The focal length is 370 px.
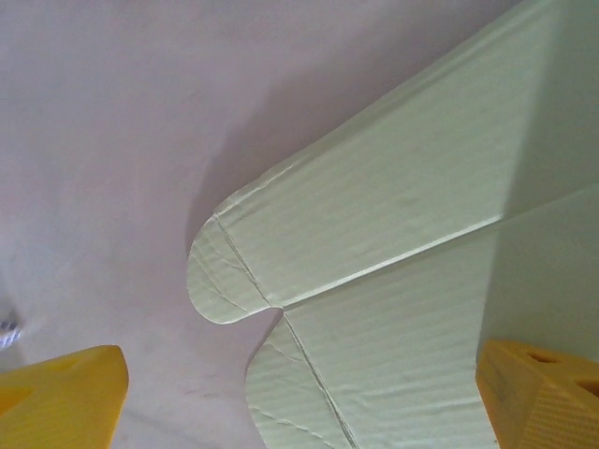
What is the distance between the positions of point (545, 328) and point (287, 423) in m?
0.092

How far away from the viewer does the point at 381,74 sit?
0.091m

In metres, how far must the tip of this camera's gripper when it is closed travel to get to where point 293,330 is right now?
0.031

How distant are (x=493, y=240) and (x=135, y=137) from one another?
0.123 m

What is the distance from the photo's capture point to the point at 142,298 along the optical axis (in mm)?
158

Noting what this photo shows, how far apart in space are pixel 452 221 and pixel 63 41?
0.156m

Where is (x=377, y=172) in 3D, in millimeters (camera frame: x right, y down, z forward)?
(22, -14, 97)

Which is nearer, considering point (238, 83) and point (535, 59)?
point (535, 59)

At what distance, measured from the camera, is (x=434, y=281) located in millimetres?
97

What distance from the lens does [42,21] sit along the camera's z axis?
144 millimetres

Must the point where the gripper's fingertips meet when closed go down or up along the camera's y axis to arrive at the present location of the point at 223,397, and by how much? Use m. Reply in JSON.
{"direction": "down", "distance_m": 0.034}

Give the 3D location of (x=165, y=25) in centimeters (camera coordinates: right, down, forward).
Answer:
(-4.2, -6.5, 11.7)

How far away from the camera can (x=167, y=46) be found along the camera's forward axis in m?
0.119

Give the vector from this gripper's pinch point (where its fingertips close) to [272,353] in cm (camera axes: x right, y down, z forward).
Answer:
(-0.9, 1.0, 3.7)

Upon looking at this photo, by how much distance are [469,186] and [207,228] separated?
3.34 inches

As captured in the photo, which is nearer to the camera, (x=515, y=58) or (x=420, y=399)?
(x=515, y=58)

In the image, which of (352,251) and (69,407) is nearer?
(69,407)

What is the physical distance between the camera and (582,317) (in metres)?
0.083

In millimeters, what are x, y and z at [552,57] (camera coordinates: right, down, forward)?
(53, -35, 75)

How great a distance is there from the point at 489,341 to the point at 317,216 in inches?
2.16

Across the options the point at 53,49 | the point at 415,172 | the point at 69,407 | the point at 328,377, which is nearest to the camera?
the point at 69,407

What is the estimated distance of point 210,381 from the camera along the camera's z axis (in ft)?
0.491

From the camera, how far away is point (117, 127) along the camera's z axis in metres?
0.139

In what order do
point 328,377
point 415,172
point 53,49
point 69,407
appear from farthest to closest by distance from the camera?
point 53,49, point 328,377, point 415,172, point 69,407

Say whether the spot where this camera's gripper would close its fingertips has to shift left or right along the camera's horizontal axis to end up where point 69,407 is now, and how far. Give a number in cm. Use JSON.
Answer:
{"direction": "left", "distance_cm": 4.7}

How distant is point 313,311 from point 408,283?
0.032 meters

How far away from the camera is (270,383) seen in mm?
134
